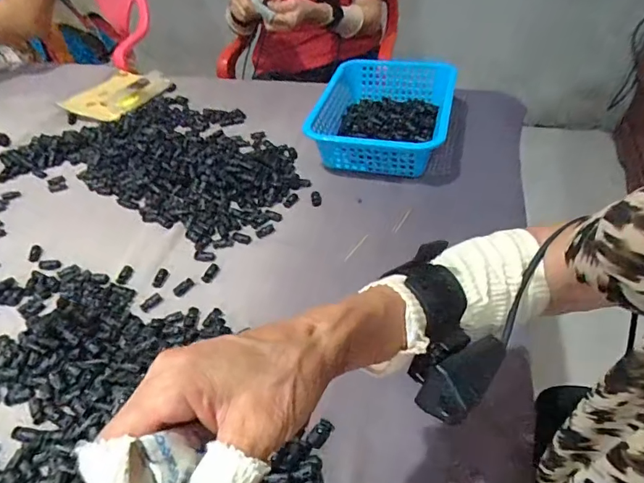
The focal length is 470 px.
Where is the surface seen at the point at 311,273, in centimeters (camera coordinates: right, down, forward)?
(-1.5, 4.7, 67.0)

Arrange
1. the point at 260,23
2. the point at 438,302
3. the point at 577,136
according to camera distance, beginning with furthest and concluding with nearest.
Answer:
the point at 577,136
the point at 260,23
the point at 438,302

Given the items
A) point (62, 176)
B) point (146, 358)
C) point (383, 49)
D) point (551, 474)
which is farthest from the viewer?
point (383, 49)

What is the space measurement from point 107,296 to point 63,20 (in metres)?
0.972

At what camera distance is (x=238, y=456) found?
0.175m

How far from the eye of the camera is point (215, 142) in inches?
32.99

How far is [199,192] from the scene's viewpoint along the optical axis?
73.5 centimetres

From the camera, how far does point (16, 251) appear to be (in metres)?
0.681

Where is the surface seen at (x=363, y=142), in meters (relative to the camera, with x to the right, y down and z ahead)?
(0.063, -0.149, 0.703)

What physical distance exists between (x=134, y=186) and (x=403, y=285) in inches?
24.38

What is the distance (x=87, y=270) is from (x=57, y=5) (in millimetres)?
896

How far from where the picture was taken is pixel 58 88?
102.7 centimetres

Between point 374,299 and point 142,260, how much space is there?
474 millimetres

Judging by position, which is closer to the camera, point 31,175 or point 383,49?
point 31,175

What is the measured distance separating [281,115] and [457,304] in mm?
967

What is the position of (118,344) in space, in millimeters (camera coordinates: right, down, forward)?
(-234, 118, 538)

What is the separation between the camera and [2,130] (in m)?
0.927

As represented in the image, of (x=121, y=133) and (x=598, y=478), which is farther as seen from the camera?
(x=121, y=133)

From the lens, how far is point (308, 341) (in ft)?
0.716

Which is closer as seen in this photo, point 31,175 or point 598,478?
point 598,478

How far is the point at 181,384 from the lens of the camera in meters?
0.184

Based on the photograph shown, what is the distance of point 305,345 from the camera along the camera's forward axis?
0.701ft

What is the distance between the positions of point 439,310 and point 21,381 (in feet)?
1.541
